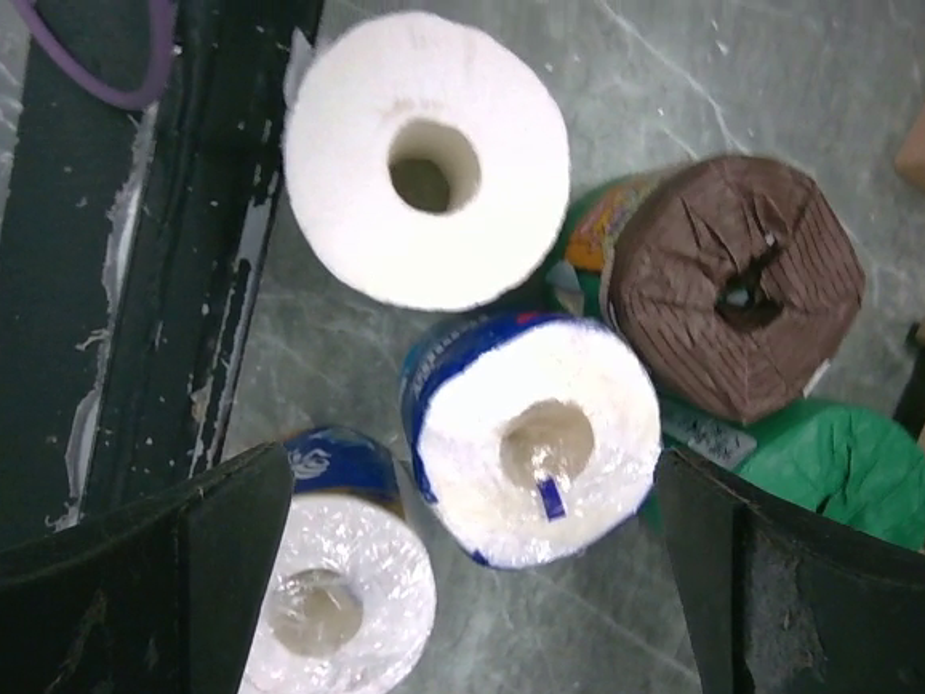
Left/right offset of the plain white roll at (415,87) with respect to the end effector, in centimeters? left by 2.8 cm
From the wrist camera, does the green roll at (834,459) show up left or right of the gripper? right
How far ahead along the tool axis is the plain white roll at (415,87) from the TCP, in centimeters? about 14.8 cm
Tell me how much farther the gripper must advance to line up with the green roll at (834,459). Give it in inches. about 2.8 in
